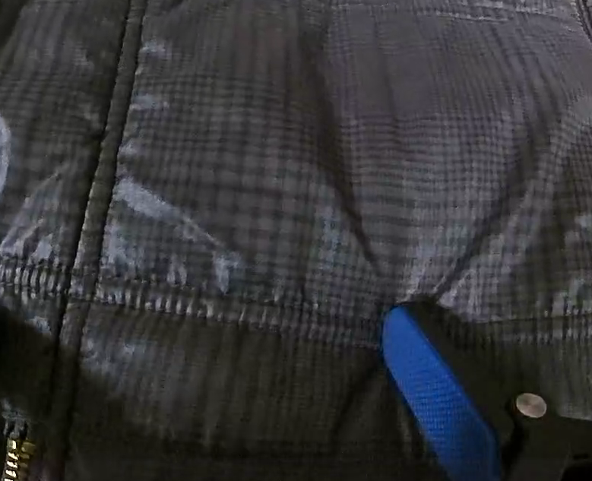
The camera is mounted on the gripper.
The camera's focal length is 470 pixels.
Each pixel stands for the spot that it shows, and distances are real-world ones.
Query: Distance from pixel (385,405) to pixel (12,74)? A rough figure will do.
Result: about 13 cm
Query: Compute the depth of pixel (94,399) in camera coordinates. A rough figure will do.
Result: about 9 cm
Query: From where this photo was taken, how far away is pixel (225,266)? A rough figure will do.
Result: about 10 cm
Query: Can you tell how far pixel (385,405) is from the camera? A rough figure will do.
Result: about 11 cm
